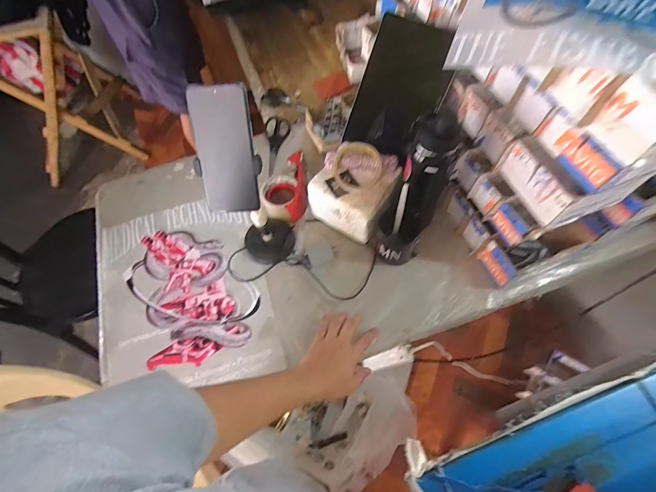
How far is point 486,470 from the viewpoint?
1.277 feet

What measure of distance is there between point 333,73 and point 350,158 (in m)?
0.54

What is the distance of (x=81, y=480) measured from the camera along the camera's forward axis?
0.17 meters

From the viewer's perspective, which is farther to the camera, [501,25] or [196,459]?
[501,25]

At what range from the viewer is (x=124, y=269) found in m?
0.76

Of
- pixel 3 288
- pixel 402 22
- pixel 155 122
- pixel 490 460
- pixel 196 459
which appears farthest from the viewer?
pixel 155 122

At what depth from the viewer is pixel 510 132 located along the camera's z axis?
0.55 m

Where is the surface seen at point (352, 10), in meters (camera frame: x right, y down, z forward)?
(0.083, -0.799, 1.185)

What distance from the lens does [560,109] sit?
18.66 inches

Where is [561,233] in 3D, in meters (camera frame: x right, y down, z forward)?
(0.455, -0.025, 0.680)

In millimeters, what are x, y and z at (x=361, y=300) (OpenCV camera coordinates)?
(66, 107, 681)

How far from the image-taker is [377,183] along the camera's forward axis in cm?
65.3

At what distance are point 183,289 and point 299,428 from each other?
52.4cm

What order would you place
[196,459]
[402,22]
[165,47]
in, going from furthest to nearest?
[165,47] > [402,22] > [196,459]

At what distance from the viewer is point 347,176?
0.69 metres

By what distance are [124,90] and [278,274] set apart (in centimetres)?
211.0

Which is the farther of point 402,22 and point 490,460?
point 402,22

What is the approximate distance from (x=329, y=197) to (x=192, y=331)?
37.4 centimetres

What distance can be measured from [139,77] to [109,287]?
95.3 cm

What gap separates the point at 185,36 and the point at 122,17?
0.829 feet

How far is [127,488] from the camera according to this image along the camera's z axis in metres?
0.18

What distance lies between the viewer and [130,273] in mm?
754

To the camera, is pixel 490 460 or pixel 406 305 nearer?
pixel 490 460
